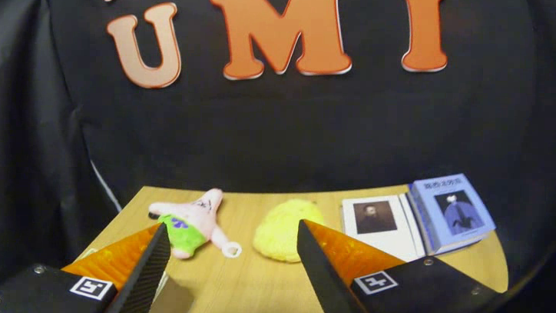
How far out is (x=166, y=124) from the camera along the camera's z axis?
92.2 cm

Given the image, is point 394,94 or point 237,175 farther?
point 237,175

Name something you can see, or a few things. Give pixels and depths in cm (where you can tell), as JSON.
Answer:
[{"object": "yellow fuzzy plush", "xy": [288, 229], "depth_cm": 57.0}, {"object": "blue book", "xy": [452, 211]}, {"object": "white book", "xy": [381, 225], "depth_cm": 60.4}, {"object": "wooden table", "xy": [240, 311]}]

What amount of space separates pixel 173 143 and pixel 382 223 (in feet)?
2.733

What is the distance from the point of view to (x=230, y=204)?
824mm

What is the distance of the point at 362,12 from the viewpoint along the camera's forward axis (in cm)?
59.8

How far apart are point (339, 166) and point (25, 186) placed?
1259 mm

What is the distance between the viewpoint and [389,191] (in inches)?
29.29

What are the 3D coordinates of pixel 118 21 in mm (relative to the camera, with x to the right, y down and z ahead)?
(-593, -582, 684)

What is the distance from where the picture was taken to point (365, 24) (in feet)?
2.028

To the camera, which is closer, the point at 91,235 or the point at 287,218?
the point at 287,218

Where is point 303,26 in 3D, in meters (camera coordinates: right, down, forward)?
(0.092, -0.429, 0.648)

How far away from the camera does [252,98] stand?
80.5cm

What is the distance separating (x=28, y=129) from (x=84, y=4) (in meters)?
0.670

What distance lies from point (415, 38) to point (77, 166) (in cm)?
148.6

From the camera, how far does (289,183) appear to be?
97.0 centimetres

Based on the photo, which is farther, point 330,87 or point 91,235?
point 91,235

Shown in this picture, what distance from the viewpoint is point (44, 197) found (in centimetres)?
73.3
